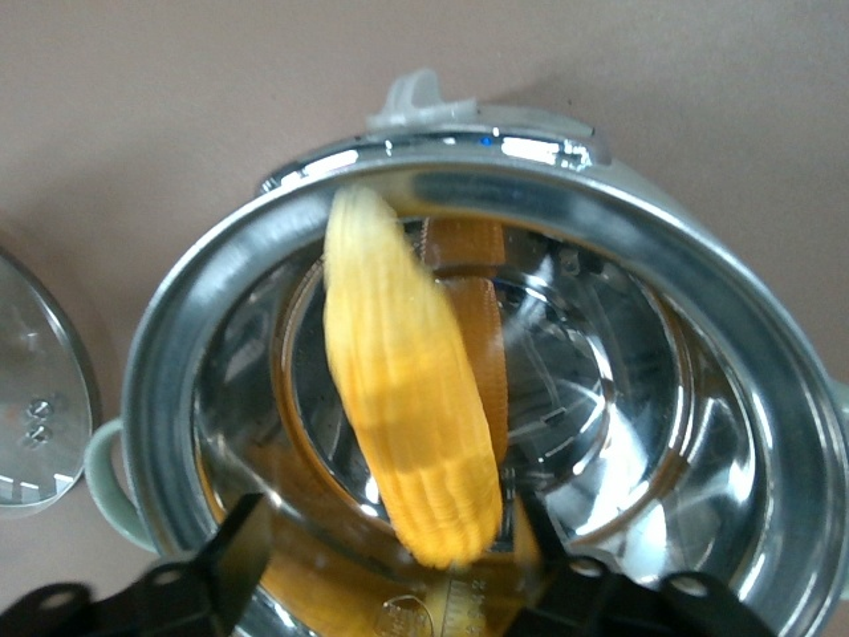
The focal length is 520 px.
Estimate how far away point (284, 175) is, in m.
0.140
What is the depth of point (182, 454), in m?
0.178
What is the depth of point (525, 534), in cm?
13.3
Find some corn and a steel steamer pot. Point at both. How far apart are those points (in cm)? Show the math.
Corn: pixel (402, 372), depth ≈ 15.0 cm
Steel steamer pot: pixel (679, 434), depth ≈ 20.4 cm
Gap in the image plane ≈ 11.2 cm
Depth gap = 20.4 - 15.0 = 5.4 cm
Distance = √(gap in the image plane² + depth gap²) = √(11.2² + 5.4²) = 12.4 cm
